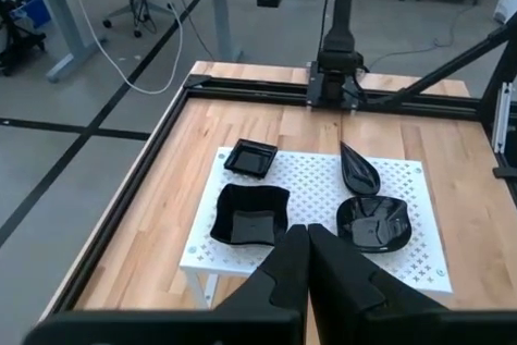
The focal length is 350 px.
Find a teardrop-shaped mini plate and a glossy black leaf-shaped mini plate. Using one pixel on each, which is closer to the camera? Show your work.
Teardrop-shaped mini plate: pixel (359, 173), depth ≈ 49.4 cm
Glossy black leaf-shaped mini plate: pixel (374, 226), depth ≈ 42.5 cm
Comparison: 42.5 < 49.4
Answer: glossy black leaf-shaped mini plate
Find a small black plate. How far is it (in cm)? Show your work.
Pixel: (250, 158)
Opposite edges: (230, 152), (272, 163)
Apparent size = √((272 - 230)² + (163 - 152)²) = 43 px
True size ≈ 6.4 cm
Depth = focal length × true size / apparent size = 350 × 6.4 / 43 = 52.1 cm
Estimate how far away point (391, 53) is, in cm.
284.1
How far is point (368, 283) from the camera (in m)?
0.068
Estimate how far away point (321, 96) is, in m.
0.866
